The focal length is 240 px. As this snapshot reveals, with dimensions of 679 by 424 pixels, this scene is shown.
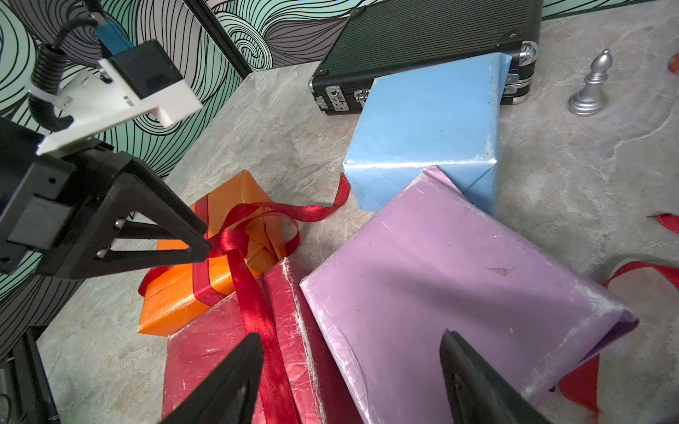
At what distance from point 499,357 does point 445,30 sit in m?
0.355

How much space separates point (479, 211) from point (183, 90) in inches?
8.79

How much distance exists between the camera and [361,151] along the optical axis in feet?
0.781

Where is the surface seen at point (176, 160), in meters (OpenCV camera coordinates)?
(-0.458, -0.123, 0.643)

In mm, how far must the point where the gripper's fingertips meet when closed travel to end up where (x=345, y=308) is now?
70

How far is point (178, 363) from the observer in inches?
7.68

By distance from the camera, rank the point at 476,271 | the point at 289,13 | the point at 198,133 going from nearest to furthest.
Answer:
the point at 476,271 < the point at 289,13 < the point at 198,133

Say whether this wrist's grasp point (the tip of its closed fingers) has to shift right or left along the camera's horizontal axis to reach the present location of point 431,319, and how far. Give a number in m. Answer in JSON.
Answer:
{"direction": "right", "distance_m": 0.051}

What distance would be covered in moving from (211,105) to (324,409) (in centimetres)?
77.5

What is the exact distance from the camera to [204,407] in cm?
6.1

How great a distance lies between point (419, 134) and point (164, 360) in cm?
39.3

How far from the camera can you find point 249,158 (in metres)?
0.466

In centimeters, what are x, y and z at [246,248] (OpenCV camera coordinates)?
(-9.6, 3.5, 22.9)

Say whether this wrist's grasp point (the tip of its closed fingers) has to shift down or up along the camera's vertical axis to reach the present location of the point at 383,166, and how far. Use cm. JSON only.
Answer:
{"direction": "up", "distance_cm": 8.7}

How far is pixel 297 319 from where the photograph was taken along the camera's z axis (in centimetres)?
17.7

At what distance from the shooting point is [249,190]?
0.941 feet

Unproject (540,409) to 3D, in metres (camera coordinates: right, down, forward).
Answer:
(0.133, 0.127, 0.162)

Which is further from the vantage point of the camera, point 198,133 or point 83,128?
point 198,133

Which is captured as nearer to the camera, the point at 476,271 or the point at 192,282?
the point at 476,271

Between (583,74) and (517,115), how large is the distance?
8.5cm

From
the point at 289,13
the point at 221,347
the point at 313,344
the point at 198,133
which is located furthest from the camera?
the point at 198,133

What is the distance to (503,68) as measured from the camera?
24.0cm

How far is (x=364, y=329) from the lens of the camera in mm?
153

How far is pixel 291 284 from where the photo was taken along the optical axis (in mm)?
195

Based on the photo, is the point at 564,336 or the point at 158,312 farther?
the point at 158,312

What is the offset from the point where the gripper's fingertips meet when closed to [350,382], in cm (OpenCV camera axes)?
(0.3, 4.5, 4.6)

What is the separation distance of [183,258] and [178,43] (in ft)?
2.150
